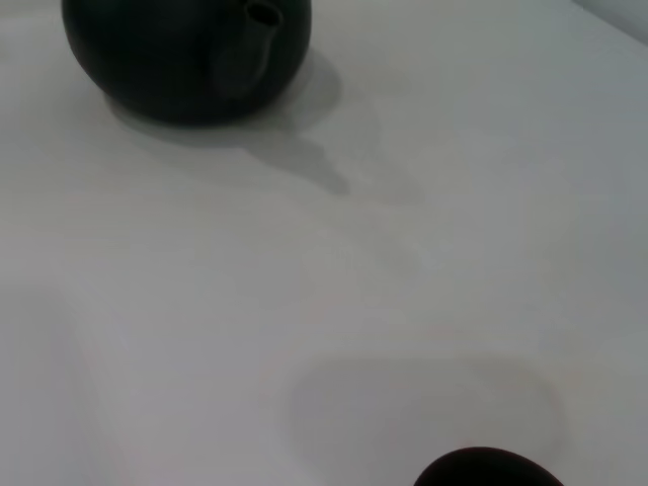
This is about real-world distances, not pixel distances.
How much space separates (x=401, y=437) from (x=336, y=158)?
158 millimetres

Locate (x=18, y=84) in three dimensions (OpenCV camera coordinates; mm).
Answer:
(-181, -93, 359)

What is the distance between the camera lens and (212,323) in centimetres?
24.4

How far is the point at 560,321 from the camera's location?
0.25 metres

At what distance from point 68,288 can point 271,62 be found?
0.471ft

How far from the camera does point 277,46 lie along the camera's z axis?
303mm

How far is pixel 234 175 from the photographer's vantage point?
30.9 centimetres

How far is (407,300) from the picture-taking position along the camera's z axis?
0.839 ft

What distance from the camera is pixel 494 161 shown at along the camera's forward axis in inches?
12.72

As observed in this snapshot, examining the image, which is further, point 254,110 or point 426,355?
point 254,110

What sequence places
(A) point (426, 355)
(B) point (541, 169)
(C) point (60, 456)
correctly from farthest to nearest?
(B) point (541, 169), (A) point (426, 355), (C) point (60, 456)

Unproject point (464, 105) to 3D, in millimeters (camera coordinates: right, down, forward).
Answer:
(78, -81, 360)

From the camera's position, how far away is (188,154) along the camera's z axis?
0.32 m

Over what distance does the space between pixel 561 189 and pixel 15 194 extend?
265 millimetres

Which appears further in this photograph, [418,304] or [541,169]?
[541,169]

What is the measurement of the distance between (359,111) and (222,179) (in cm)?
9.5

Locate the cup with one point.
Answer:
(486, 467)

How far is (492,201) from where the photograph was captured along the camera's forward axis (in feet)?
0.99
